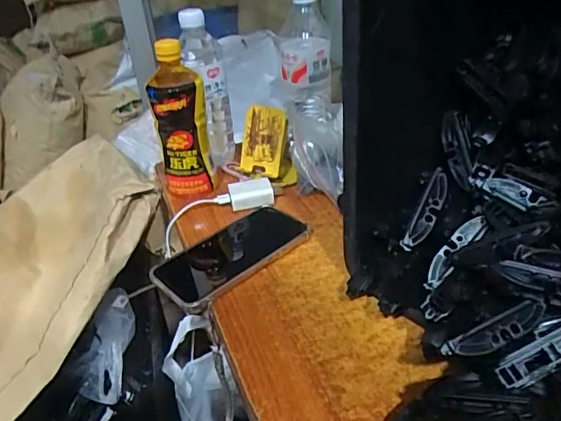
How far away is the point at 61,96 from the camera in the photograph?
49.38 inches

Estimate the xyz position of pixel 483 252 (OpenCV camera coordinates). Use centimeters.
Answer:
(15.4, 3.2, 36.6)

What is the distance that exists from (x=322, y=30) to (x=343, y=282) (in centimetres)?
37.1

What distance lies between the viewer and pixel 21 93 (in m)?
1.29

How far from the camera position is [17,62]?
190.5 centimetres

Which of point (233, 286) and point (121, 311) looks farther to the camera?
point (121, 311)

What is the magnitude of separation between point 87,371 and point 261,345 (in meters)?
0.51

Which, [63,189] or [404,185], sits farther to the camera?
[63,189]

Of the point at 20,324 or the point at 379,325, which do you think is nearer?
the point at 379,325

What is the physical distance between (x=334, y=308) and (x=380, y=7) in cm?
25.8

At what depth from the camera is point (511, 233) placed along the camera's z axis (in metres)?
0.36

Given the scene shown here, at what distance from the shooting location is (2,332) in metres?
0.70

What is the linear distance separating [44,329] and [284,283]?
17.36 inches

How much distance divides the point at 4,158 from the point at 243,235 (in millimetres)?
939

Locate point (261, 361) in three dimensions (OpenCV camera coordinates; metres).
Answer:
(-0.016, 0.127, 0.400)

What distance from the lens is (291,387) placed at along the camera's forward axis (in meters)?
0.37

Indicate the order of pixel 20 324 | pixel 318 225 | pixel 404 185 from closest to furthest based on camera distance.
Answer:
1. pixel 318 225
2. pixel 404 185
3. pixel 20 324

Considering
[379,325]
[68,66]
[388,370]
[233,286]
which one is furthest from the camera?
[68,66]

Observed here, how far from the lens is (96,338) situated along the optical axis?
2.687 ft

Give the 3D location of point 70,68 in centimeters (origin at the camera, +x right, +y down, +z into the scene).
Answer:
(-65.3, -44.0, 146.9)

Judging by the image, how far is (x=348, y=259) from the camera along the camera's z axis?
45.5cm

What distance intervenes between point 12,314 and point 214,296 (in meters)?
0.43

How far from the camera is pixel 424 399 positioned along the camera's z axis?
33.6 centimetres
